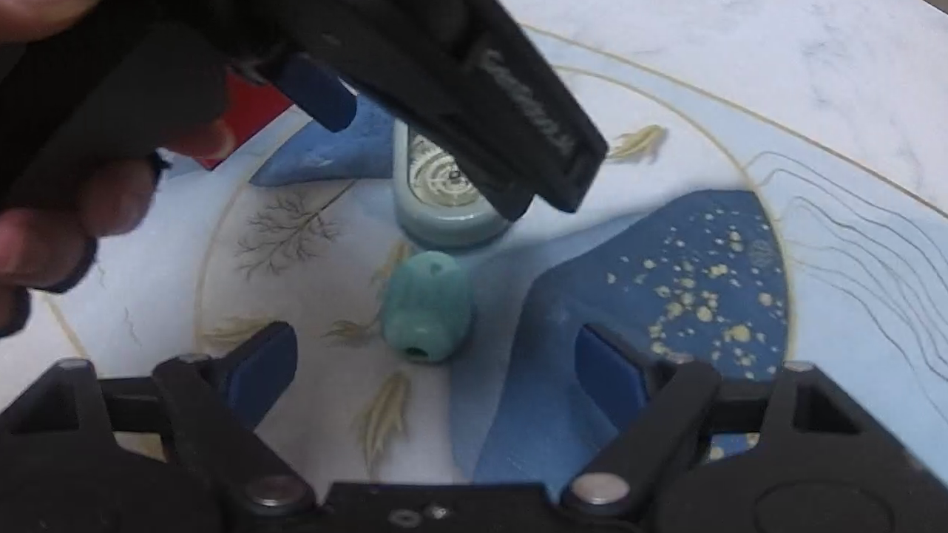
Input: The teal bead less wide than 0.013 m? Yes or no?
Output: No.
Input: How far away from the viewer does the teal bead sit in meters? No need to be exact. Number only.
Output: 0.18
